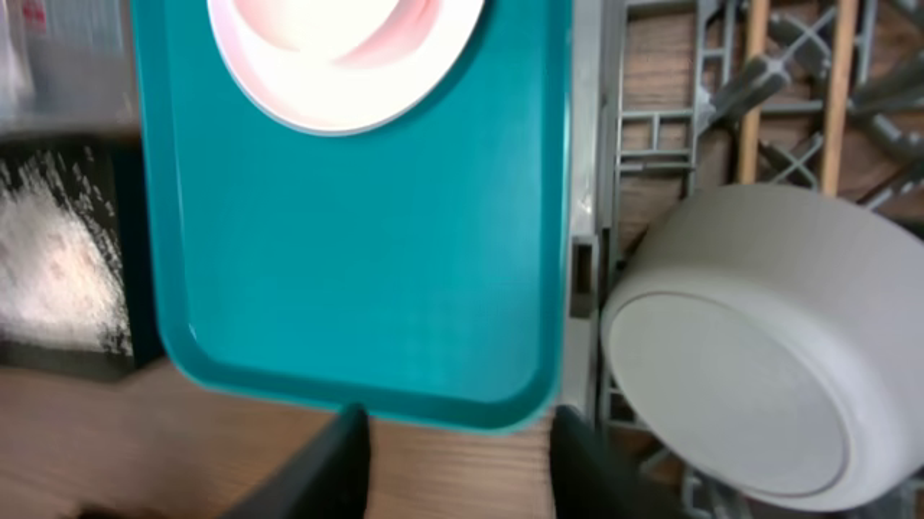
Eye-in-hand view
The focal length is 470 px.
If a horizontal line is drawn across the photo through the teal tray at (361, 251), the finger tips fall below it.
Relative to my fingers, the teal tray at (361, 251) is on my left.
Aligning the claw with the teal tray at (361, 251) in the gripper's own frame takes 2.5in to the left and 2.0in down.
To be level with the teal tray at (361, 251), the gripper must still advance 8.1in.
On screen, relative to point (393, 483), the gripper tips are higher.
